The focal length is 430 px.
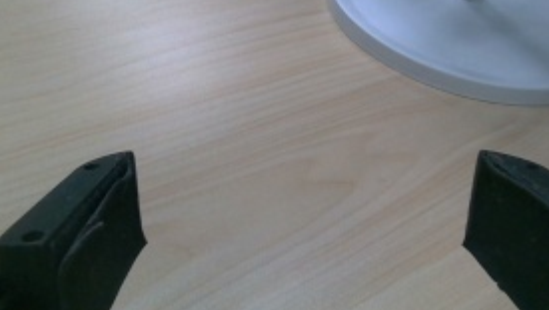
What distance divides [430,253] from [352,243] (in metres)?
0.03

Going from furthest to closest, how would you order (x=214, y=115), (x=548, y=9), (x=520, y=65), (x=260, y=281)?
1. (x=548, y=9)
2. (x=520, y=65)
3. (x=214, y=115)
4. (x=260, y=281)

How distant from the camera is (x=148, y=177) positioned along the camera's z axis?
19.9 cm

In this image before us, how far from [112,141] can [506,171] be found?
176mm

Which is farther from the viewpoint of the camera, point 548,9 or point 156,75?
point 548,9

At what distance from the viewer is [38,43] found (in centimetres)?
25.3

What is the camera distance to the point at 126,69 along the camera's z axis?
24.5 centimetres

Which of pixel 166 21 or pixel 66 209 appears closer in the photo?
pixel 66 209

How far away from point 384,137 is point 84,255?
0.18m

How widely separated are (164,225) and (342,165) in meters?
0.09

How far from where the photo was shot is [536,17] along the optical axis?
0.989ft

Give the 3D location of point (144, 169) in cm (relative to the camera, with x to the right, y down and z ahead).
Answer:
(-6.1, 0.7, 20.2)

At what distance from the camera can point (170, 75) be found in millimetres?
245

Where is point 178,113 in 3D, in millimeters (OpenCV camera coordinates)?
(-51, -22, 227)

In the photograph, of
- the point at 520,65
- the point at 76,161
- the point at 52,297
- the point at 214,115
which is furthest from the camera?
the point at 520,65

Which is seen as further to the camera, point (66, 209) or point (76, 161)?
point (76, 161)

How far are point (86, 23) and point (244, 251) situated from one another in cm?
18.7

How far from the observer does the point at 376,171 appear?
0.702 feet

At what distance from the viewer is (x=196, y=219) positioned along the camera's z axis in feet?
0.61

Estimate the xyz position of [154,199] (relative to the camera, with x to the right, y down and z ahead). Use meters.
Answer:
(-0.053, 0.020, 0.191)

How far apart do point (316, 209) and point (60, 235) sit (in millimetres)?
141

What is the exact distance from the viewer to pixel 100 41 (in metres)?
0.26

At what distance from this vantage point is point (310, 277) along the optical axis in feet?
0.57
